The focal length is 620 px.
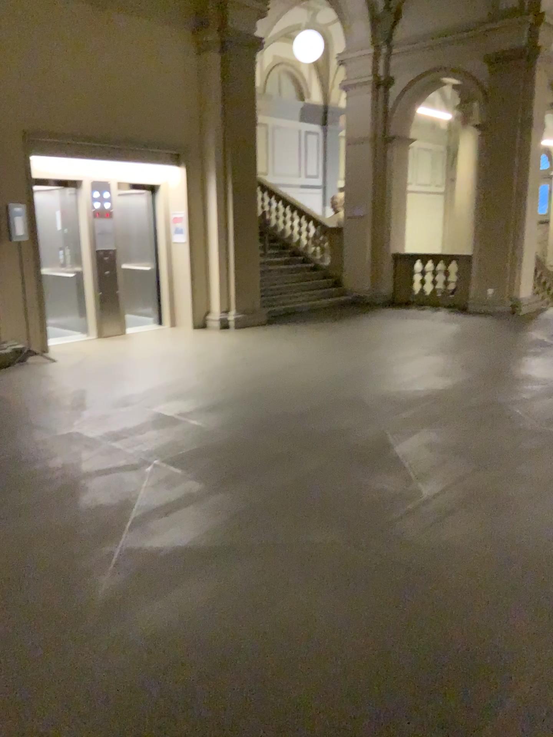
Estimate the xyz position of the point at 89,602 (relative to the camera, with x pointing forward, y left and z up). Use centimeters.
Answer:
(259, 78, -102)

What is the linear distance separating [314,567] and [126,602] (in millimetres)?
852

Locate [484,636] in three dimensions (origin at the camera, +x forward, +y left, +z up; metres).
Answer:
(2.35, -0.80, -1.05)

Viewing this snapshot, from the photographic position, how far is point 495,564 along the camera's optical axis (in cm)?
285

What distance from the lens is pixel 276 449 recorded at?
14.3 feet

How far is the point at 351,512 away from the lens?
339 cm

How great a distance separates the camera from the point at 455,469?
3.96m

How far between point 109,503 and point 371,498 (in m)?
1.51

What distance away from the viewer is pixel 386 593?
2.64 meters

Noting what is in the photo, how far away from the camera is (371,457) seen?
13.7 ft

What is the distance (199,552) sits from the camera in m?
2.99

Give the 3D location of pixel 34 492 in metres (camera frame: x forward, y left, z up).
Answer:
(3.67, 1.44, -0.79)

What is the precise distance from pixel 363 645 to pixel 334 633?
12 cm

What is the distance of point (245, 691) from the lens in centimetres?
208

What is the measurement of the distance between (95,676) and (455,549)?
1726 millimetres

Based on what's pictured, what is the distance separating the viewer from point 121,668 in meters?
2.20
